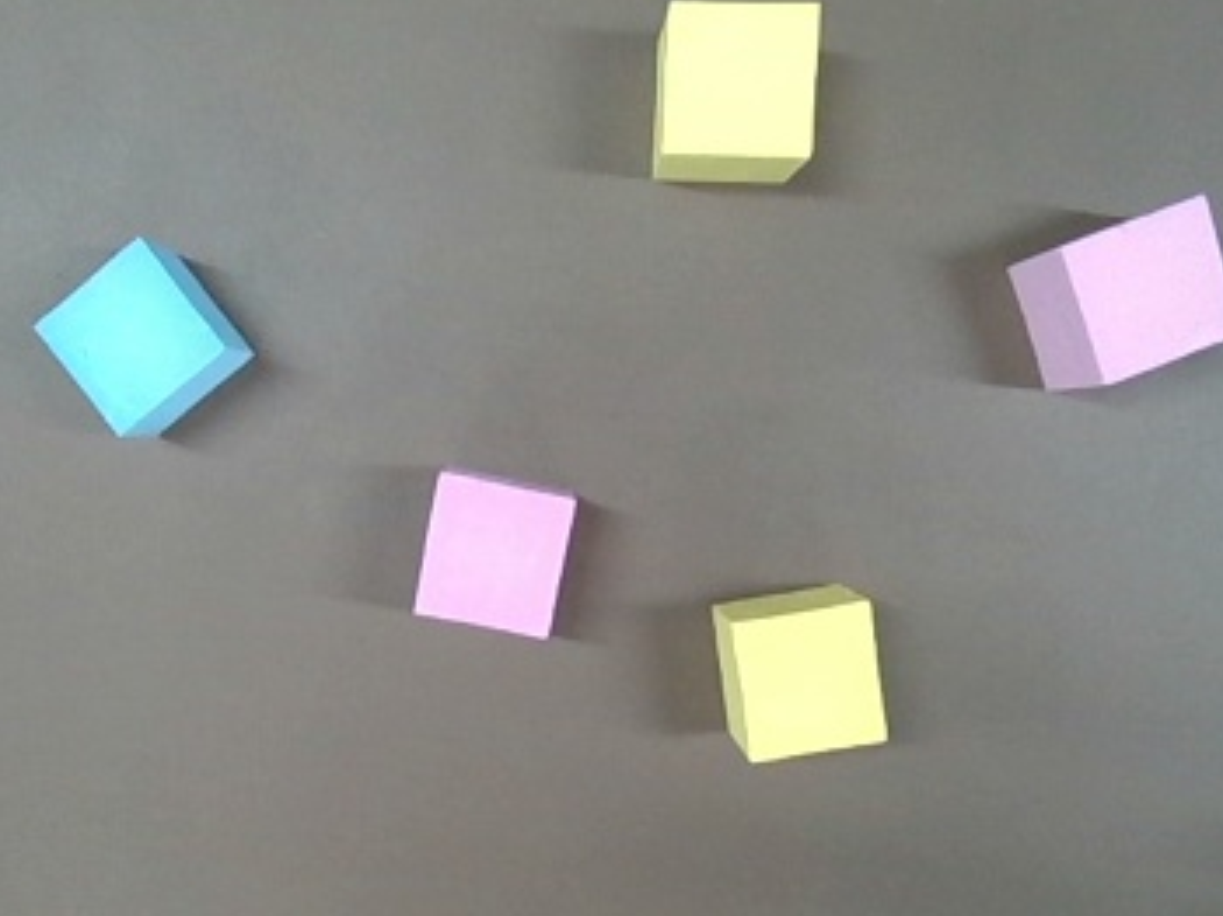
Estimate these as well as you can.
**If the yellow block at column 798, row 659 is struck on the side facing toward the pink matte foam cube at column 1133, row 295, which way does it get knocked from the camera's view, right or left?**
left

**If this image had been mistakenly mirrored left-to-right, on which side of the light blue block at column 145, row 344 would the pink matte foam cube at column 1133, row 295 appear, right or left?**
left

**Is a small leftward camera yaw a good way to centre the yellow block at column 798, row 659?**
no

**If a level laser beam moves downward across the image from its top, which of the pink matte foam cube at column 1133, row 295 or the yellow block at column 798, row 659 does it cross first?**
the pink matte foam cube

